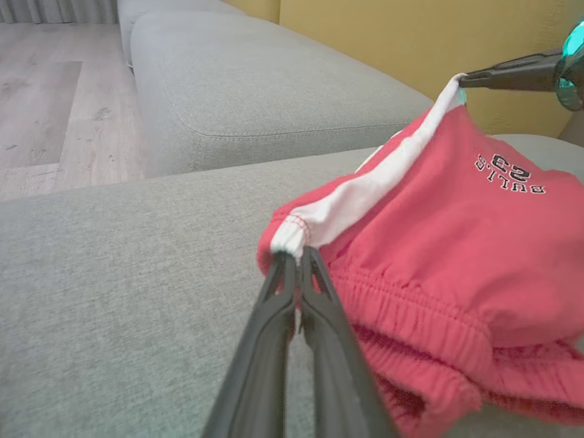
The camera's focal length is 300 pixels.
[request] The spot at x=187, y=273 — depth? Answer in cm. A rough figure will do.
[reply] 15 centimeters.
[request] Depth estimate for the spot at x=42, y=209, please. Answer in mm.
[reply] 200 millimeters.
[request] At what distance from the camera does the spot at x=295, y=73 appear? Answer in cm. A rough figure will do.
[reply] 55 centimeters.
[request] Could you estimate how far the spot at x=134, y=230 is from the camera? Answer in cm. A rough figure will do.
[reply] 18 centimeters.
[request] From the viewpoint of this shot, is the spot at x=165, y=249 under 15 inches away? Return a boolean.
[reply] True
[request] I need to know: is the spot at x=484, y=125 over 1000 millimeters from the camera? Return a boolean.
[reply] False
